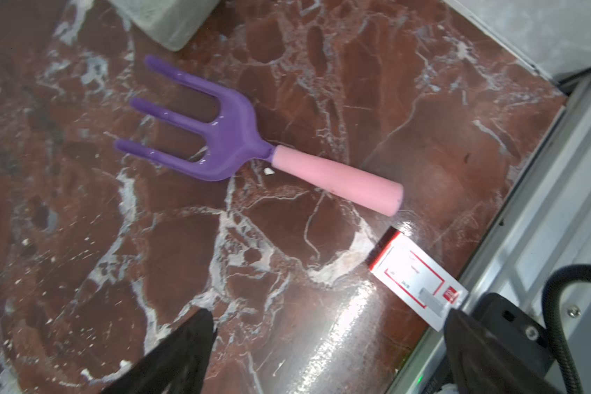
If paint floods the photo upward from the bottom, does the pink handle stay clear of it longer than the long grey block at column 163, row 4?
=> No
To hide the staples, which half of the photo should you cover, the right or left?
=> Right
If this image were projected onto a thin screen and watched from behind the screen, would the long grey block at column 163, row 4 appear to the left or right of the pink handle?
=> Right
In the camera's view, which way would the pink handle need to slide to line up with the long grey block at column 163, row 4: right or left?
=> Left
